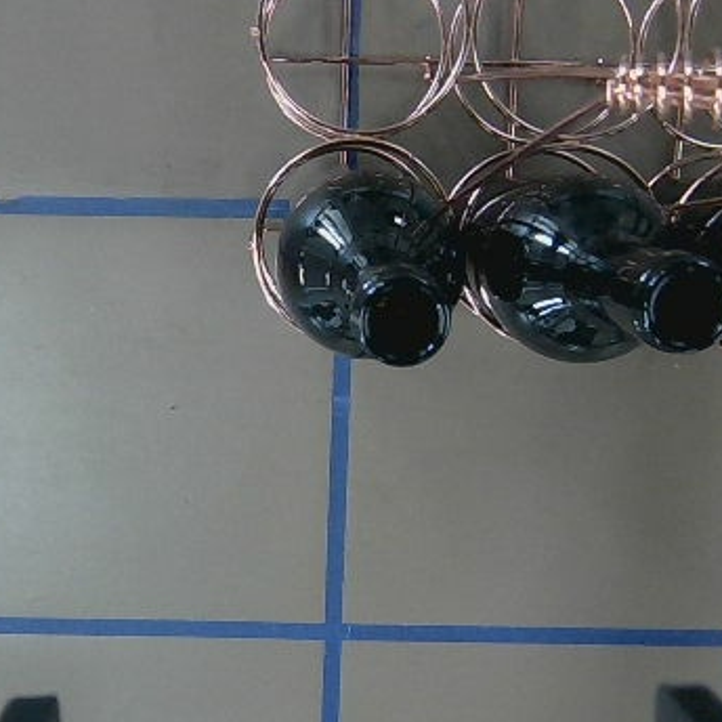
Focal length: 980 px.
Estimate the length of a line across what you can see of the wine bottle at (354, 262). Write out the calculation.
Real size ≈ 6.7 cm
Endpoints: (280, 247), (459, 283)
Apparent size = √((459 - 280)² + (283 - 247)²) = 183 px
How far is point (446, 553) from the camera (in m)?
0.551
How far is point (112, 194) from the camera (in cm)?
52.2
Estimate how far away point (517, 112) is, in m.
0.513
